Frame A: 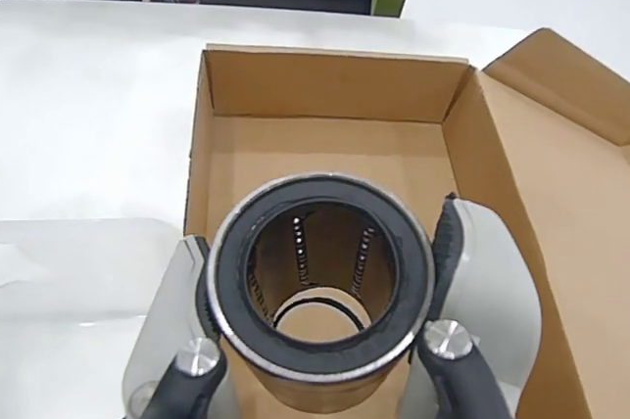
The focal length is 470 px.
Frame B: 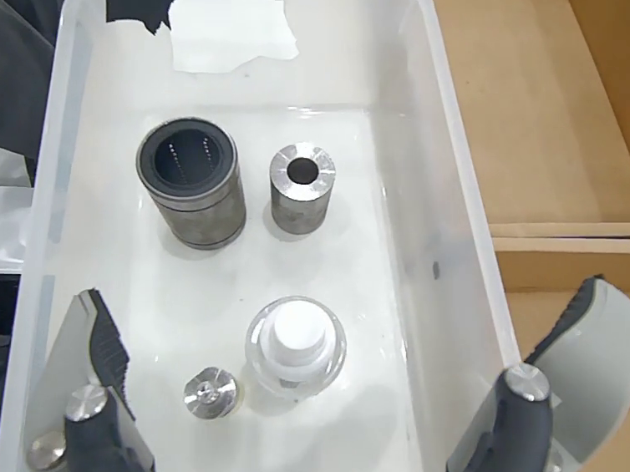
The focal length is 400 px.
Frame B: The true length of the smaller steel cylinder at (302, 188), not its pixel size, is 6.0 cm.
